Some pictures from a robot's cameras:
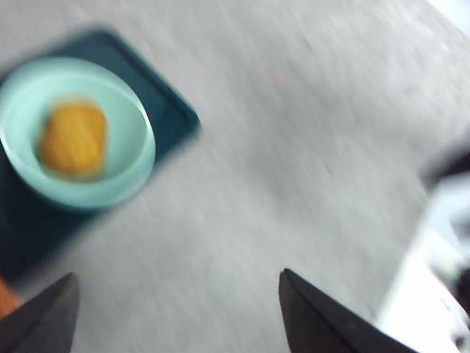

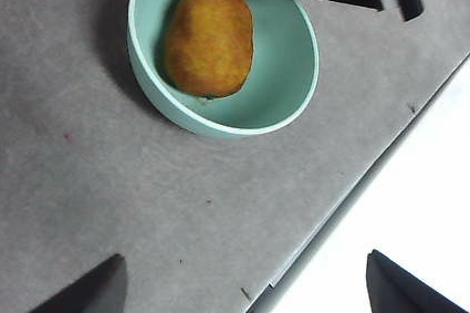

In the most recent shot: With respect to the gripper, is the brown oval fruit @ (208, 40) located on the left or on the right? Left
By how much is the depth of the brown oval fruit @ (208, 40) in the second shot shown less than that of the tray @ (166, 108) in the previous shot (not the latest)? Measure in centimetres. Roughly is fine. 16cm
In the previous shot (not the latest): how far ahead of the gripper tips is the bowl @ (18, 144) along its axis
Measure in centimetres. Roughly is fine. 23cm
